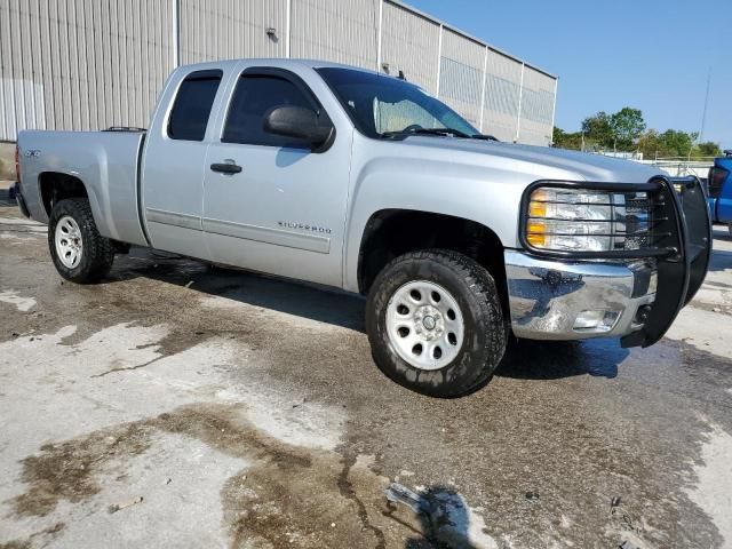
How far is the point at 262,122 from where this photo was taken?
394 cm

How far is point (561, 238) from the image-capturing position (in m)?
3.02

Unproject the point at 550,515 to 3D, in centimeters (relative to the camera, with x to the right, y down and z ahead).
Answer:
(73, 95, 240)

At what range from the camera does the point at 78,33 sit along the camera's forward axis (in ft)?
52.2

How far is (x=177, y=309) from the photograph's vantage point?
5.06 meters

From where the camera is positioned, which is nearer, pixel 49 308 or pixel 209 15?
pixel 49 308

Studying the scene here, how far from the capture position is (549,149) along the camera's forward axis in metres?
3.67

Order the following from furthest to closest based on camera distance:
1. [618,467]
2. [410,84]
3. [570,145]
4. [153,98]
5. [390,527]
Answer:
[570,145]
[153,98]
[410,84]
[618,467]
[390,527]

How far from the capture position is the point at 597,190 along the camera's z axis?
3037mm

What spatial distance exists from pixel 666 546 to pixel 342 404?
168cm

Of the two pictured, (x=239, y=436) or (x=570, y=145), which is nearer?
(x=239, y=436)

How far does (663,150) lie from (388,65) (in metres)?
57.6

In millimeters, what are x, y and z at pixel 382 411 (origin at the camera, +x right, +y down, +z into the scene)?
(89, 735, 3275)

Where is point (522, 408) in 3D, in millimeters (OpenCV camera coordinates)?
(876, 754, 3420)

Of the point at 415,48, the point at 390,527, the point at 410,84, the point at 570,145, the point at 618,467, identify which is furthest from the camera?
the point at 570,145

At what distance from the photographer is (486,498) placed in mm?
2488

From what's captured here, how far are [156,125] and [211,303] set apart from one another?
1.54m

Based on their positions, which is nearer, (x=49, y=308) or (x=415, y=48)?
(x=49, y=308)

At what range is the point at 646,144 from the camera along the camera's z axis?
73000mm

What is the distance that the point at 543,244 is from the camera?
3020mm

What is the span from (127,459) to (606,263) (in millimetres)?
2430

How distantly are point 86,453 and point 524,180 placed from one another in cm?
240

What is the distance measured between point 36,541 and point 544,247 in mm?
2458
